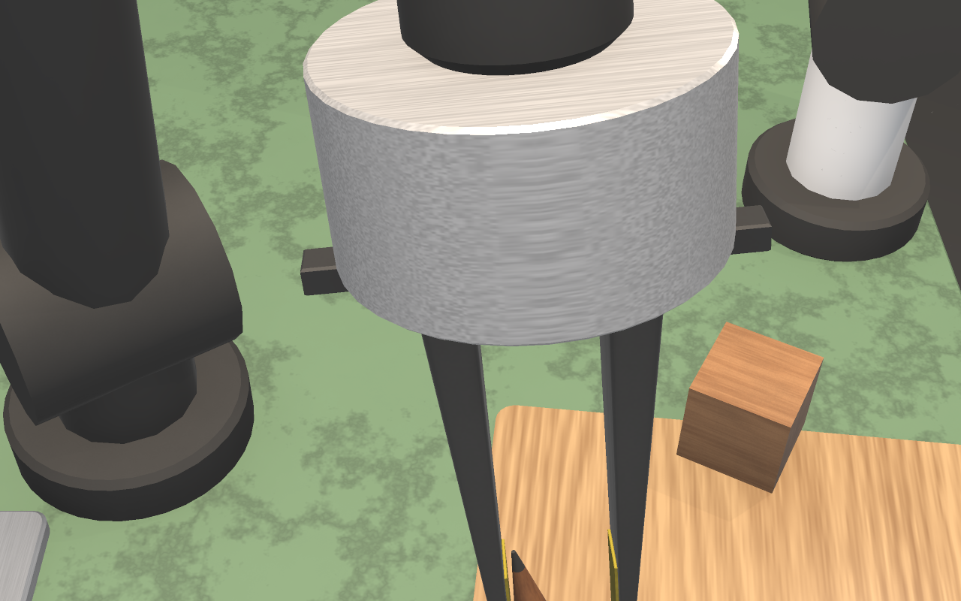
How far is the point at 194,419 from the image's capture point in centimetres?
70.9

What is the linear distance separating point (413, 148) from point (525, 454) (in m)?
0.549

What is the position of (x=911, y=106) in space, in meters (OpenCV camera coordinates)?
(0.269, -0.121, 0.811)

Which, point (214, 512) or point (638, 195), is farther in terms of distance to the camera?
point (214, 512)

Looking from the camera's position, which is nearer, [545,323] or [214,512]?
[545,323]

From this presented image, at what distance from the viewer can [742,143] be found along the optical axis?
0.947 metres

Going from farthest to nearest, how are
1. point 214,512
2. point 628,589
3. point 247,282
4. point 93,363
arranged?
point 247,282 > point 214,512 > point 93,363 > point 628,589

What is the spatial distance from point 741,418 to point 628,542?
1.410 ft

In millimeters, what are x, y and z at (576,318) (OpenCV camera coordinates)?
(16, 3, 213)

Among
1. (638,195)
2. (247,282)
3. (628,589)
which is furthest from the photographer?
(247,282)

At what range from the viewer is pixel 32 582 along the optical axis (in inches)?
26.22

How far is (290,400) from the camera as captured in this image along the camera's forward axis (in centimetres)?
76.5

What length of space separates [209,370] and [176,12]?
43.4 cm

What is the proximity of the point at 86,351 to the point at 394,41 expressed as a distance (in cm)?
43.6

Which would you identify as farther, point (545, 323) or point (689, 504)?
point (689, 504)

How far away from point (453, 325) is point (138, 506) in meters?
0.518

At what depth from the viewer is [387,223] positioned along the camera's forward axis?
213 millimetres

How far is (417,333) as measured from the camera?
0.806 m

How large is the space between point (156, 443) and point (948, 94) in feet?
7.073

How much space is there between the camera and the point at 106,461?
0.688 meters

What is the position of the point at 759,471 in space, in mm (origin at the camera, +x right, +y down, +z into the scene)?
(153, 94, 713)

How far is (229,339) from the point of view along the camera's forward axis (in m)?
0.688

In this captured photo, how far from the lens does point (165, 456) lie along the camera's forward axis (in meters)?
0.691
